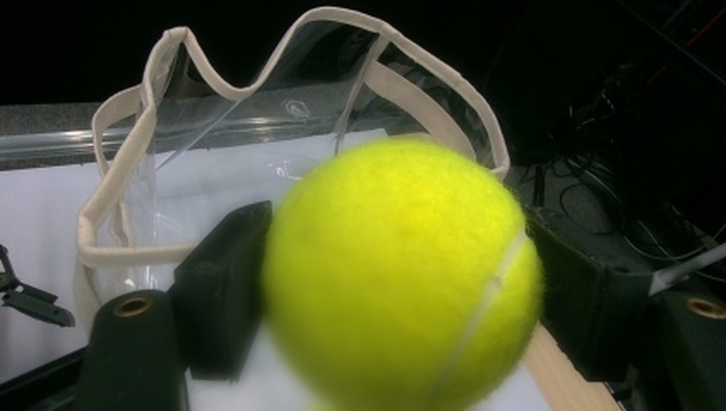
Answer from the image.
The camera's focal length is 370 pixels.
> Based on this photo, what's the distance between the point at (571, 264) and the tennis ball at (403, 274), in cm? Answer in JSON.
{"estimate_cm": 3.6}
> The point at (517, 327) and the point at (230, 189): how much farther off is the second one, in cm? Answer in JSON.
{"estimate_cm": 35.1}
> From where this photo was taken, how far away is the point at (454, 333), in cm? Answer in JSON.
{"estimate_cm": 6.7}
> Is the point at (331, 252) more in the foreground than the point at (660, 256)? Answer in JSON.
{"estimate": true}
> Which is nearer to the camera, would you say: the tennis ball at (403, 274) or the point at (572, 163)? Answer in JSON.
{"estimate": "tennis ball at (403, 274)"}
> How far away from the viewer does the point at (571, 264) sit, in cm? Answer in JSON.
{"estimate_cm": 7.5}
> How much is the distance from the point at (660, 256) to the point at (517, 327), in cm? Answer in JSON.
{"estimate_cm": 180.6}
